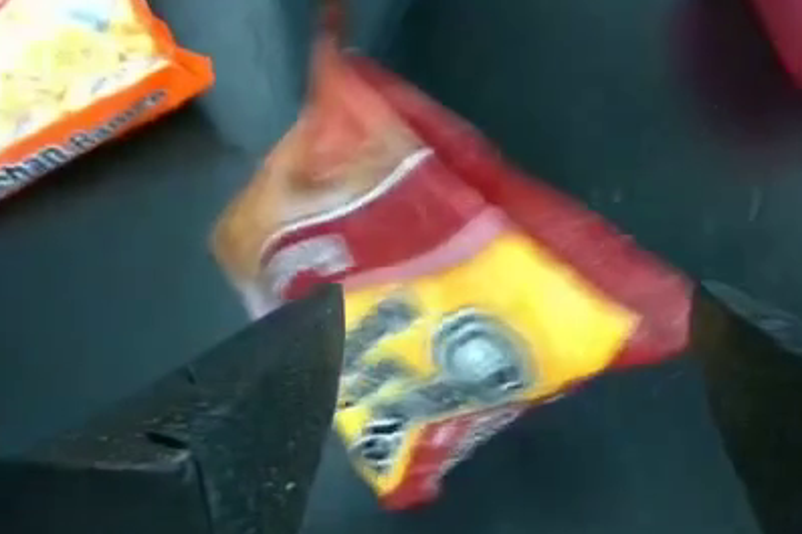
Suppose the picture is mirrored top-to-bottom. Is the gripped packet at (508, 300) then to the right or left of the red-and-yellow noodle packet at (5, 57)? right
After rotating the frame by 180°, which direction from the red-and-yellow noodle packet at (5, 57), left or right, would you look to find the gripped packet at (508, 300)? left
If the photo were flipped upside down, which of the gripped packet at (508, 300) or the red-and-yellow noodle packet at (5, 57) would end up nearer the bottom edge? the red-and-yellow noodle packet
